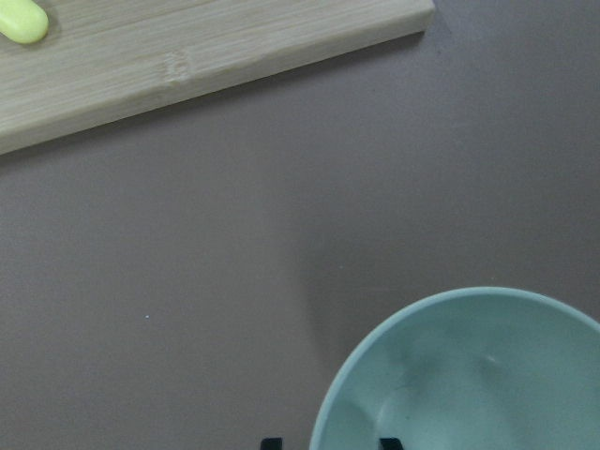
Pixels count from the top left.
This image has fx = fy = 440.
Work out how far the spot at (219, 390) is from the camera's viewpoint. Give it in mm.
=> The depth is 201 millimetres.
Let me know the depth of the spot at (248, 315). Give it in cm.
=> Close to 21.0 centimetres.
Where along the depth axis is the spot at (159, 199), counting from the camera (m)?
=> About 0.220 metres.
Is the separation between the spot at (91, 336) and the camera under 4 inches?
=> No
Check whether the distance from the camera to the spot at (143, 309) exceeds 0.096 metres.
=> Yes
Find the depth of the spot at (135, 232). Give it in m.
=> Looks like 0.216 metres.
